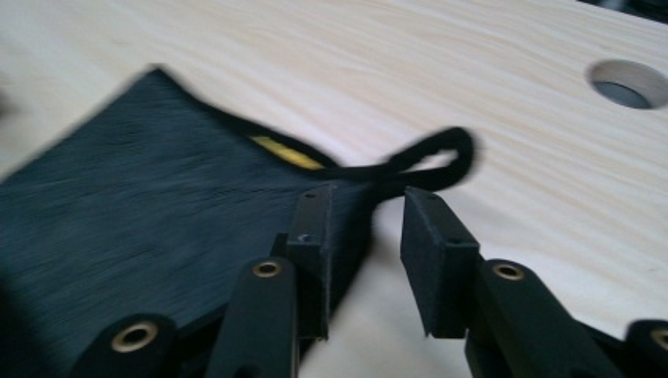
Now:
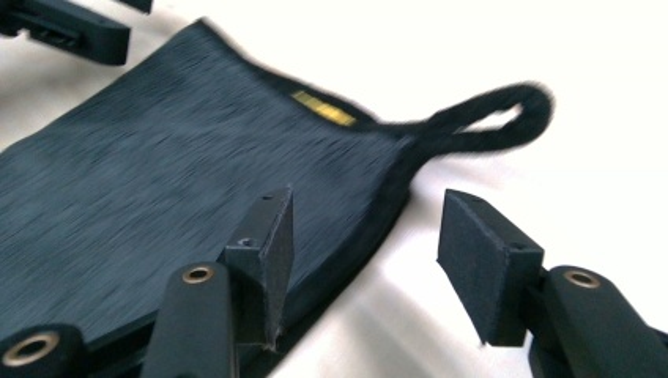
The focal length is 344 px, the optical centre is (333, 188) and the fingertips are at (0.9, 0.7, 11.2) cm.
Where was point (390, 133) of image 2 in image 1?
[352, 177]
